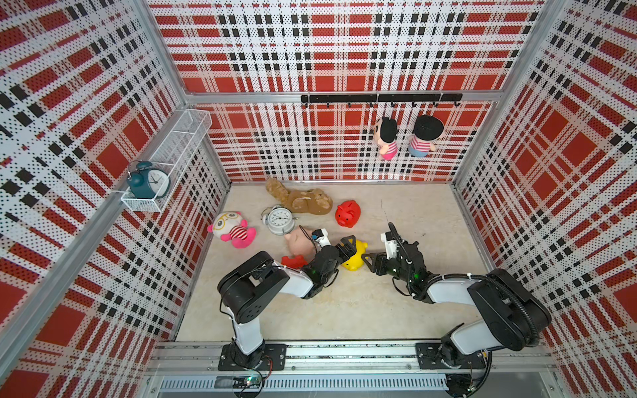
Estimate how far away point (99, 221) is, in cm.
56.5
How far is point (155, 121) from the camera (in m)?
0.785
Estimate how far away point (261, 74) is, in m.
0.866
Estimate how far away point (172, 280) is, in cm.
86.0
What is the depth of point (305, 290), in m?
0.666
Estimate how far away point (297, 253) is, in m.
0.925
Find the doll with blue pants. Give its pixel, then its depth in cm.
(427, 129), 94.1 cm
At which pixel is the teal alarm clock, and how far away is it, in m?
(145, 181), 0.622 m
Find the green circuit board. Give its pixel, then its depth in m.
(247, 381), 0.708 m
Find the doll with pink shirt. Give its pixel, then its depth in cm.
(385, 128), 98.8 cm
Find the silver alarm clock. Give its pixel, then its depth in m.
(279, 219), 1.047 m
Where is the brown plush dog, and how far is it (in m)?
(313, 201), 1.040 m
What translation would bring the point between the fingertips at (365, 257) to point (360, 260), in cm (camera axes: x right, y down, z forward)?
-1.9, 0.7, -1.7
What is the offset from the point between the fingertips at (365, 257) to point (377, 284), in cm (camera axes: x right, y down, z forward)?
4.6, 10.3, 1.0
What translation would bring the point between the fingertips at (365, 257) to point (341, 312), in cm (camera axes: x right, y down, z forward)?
-9.0, 17.8, -5.9
